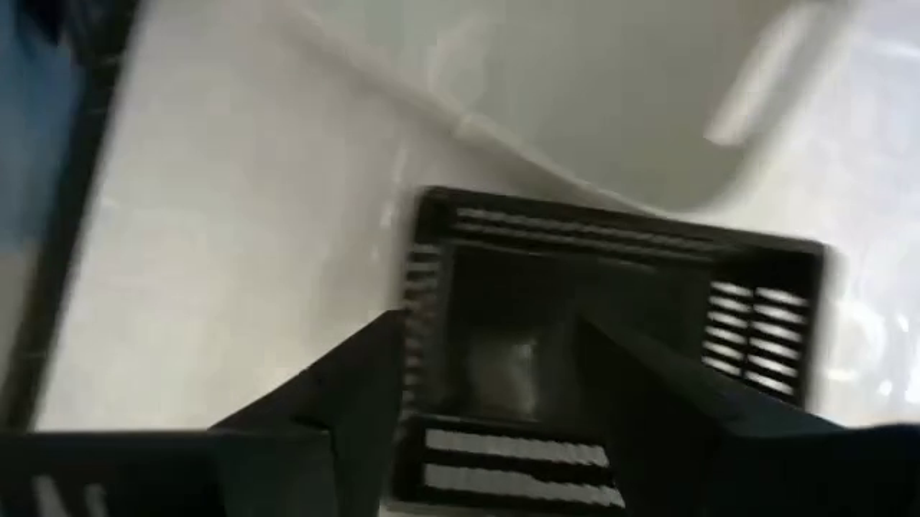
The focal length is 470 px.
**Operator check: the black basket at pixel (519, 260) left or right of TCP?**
Right

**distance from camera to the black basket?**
21.1 centimeters

